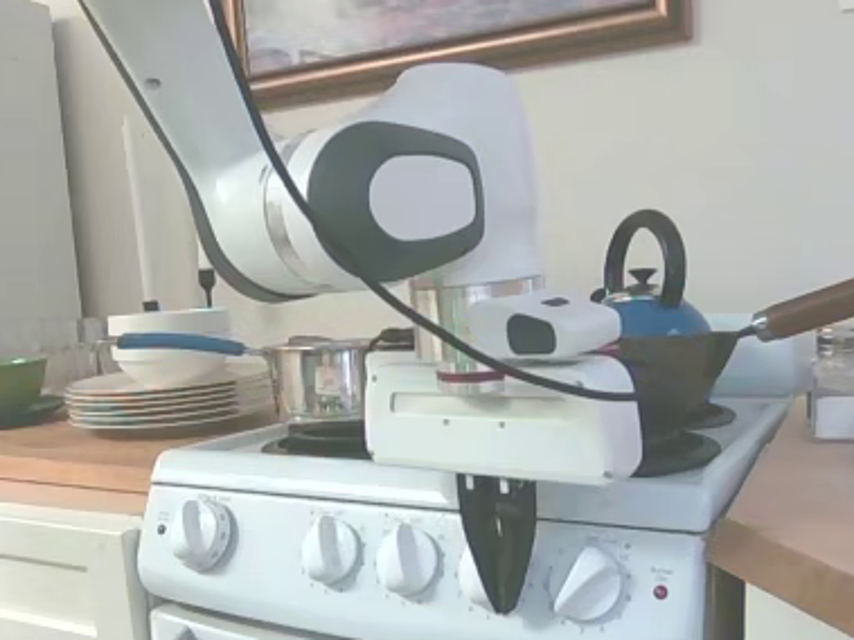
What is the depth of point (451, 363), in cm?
56.1
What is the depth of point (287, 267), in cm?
50.5
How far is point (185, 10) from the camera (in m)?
0.505
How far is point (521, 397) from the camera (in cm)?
54.9
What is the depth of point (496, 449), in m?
0.564
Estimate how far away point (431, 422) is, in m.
0.595
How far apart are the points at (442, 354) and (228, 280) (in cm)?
14.5
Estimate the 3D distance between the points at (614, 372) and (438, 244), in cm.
13.1
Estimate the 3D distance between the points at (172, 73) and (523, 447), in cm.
30.0
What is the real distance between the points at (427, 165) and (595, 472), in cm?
20.0
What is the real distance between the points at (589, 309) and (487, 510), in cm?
15.0
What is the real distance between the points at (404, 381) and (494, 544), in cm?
12.4
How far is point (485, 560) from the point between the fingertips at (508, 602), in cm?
3.6
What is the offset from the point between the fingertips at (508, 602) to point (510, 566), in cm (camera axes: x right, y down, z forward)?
0.0, -2.9, -2.2
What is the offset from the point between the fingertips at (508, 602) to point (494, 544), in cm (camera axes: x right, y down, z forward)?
-1.0, -4.3, -1.7
